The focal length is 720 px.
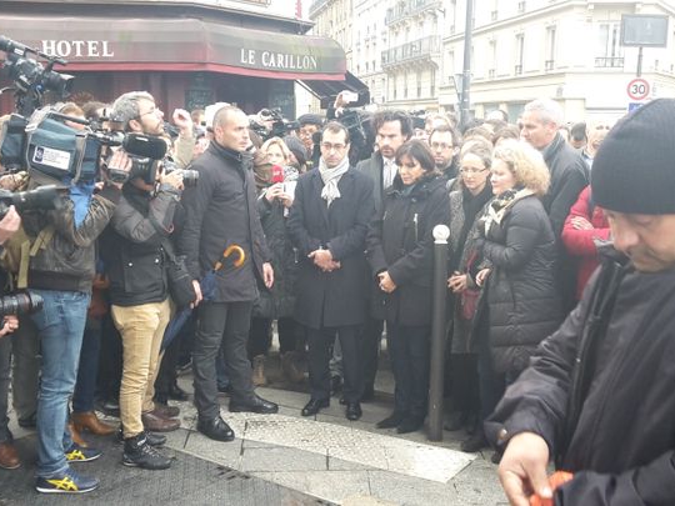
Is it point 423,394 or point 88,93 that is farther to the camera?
point 88,93

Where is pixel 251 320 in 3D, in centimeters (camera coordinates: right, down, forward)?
(-75, 59, 628)

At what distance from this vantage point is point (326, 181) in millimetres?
5531

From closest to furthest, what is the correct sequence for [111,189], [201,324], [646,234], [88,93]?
1. [646,234]
2. [111,189]
3. [201,324]
4. [88,93]

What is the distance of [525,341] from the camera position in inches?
180

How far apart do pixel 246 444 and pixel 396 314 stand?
1428 mm

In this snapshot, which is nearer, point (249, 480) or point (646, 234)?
point (646, 234)

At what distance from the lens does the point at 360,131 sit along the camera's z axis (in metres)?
7.17

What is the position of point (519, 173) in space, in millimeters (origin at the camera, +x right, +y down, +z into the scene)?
(1216, -535, 4792)

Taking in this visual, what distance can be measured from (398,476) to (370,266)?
1.65m

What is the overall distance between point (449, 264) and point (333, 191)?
3.43 feet

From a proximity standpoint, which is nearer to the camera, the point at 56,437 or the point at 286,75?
the point at 56,437

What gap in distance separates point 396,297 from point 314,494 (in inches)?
64.9

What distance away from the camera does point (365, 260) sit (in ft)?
18.3

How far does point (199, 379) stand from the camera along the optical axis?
16.1 ft

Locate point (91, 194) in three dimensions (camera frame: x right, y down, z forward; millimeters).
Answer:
(-1384, -331, 4024)

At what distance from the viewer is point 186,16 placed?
46.4ft

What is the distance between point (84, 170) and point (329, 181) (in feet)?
6.83

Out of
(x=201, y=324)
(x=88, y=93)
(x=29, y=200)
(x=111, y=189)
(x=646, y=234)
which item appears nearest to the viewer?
(x=646, y=234)

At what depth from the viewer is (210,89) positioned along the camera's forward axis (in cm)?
1492

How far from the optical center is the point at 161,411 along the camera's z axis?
5.16 meters

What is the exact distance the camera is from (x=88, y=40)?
1321 cm

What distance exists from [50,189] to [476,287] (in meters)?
2.90
